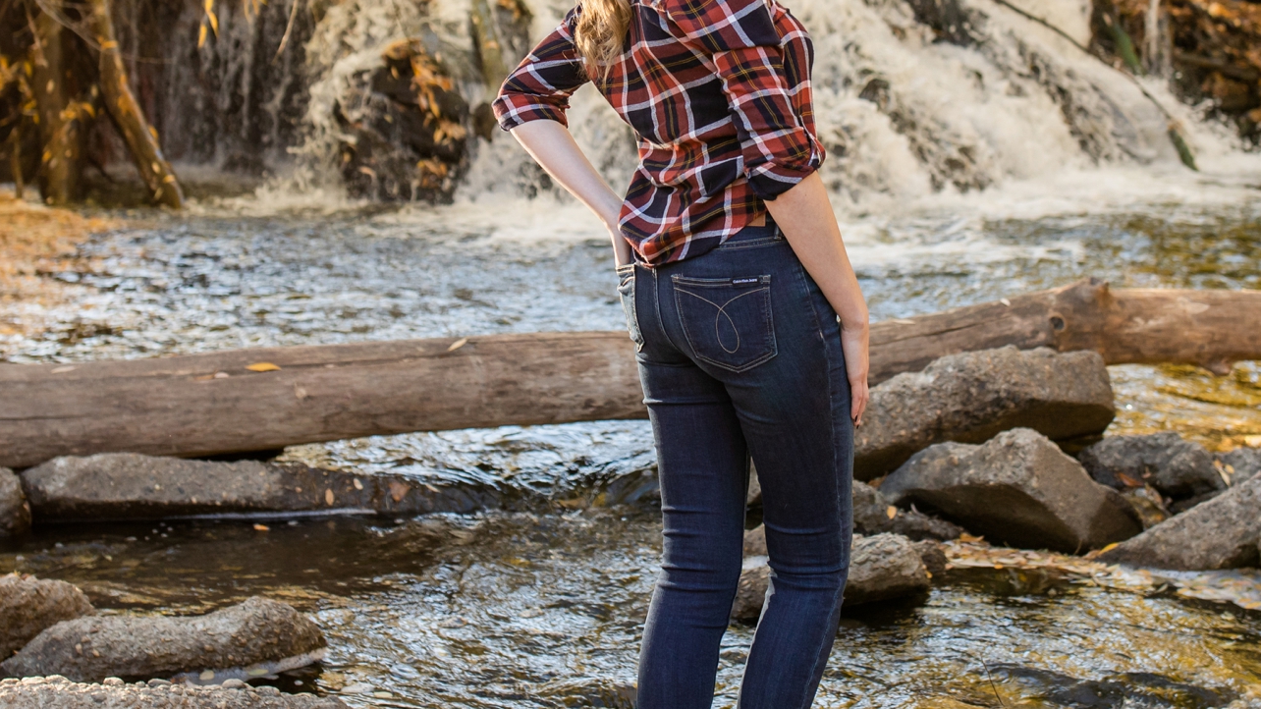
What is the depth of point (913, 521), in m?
5.152
